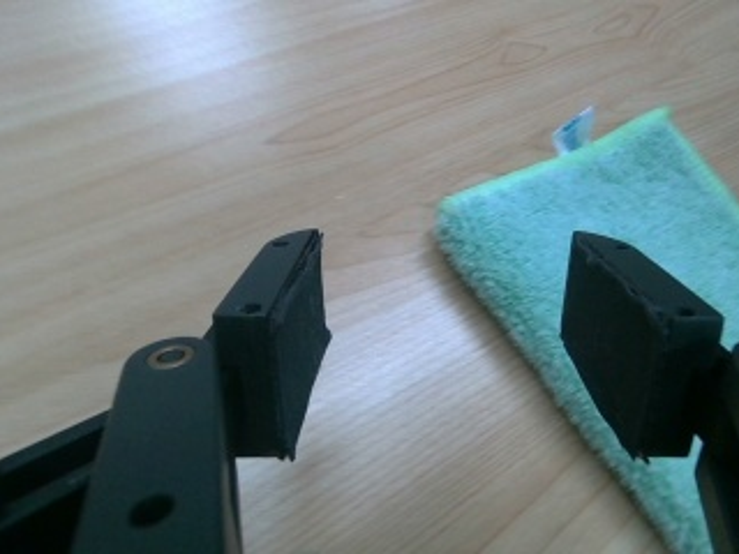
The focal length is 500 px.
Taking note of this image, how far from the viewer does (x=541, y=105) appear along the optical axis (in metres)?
0.232

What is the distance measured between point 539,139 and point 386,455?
0.502ft

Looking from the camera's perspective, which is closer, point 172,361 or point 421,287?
point 172,361

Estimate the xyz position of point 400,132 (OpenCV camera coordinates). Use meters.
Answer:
(0.014, -0.062, 0.213)

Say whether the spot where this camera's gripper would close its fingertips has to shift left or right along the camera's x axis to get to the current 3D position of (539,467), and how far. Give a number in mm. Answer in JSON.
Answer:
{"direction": "right", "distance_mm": 33}

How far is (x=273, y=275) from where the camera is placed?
82 millimetres

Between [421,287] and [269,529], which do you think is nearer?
[269,529]

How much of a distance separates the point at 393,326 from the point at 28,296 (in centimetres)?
11.4

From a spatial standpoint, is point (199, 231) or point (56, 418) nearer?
point (56, 418)

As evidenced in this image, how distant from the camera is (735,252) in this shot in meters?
0.193

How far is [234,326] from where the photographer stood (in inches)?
2.84

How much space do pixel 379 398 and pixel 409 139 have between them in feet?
0.366

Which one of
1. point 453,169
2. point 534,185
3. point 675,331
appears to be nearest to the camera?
point 675,331

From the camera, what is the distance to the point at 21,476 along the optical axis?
0.065 m

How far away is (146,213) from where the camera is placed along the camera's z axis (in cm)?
18.2

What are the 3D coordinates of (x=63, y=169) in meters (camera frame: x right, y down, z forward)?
(-0.108, -0.038, 0.188)

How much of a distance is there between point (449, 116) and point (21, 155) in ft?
0.540

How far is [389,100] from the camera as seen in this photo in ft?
0.729

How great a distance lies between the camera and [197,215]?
184mm

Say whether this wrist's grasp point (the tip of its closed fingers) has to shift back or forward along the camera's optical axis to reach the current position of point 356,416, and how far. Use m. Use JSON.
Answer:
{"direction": "forward", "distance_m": 0.043}

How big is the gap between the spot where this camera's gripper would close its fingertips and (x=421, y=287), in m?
0.067

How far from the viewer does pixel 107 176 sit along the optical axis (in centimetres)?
18.8

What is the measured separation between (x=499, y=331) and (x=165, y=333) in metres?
0.109

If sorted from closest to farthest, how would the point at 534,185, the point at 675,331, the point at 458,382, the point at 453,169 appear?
the point at 675,331 < the point at 458,382 < the point at 534,185 < the point at 453,169

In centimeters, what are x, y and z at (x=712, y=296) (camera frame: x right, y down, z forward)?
(13.3, 0.8, 18.3)

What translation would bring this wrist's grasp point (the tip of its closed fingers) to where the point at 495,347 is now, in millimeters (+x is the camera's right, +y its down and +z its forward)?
(23, 22, 59)
